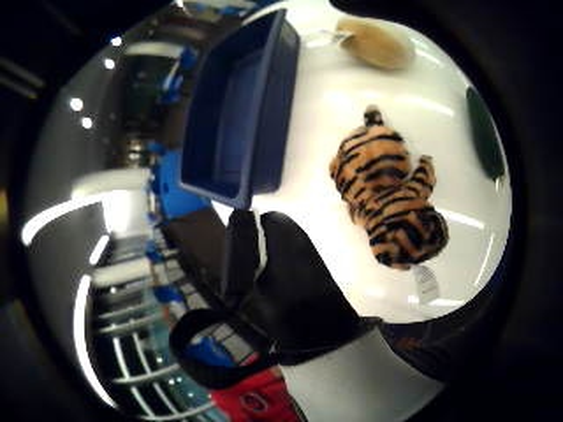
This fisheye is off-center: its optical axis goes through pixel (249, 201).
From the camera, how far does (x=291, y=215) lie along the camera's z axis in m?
0.235

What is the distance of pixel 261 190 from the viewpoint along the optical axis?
0.668 feet
